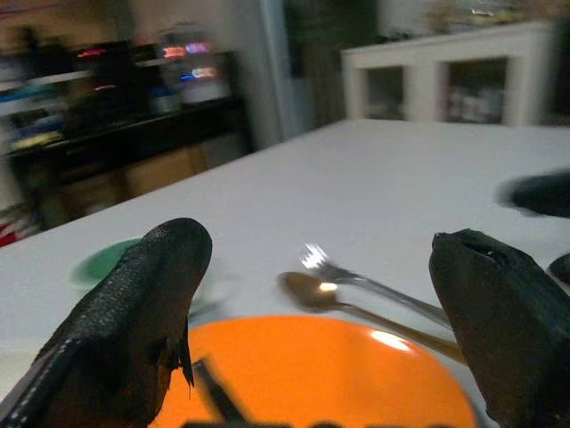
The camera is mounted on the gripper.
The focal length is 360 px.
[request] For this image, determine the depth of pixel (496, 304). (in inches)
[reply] That's 2.9 inches.
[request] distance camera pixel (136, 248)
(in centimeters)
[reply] Approximately 7.6 centimeters.
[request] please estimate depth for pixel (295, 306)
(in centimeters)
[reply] 35.1 centimeters from the camera.
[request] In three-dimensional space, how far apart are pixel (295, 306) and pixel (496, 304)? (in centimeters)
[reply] Around 28.9 centimeters, point to point.
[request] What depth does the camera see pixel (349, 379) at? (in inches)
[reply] Looks like 10.4 inches.
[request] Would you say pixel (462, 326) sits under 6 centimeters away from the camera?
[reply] nope
